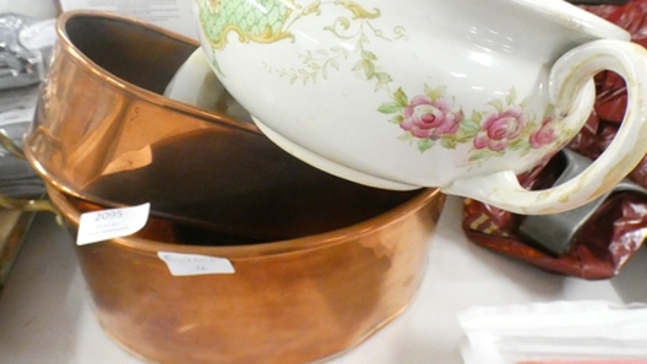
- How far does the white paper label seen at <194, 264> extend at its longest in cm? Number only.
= 4.7
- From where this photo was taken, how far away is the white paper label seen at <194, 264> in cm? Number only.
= 39.9
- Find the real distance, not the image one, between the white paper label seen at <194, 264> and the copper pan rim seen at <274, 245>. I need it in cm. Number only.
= 5.0
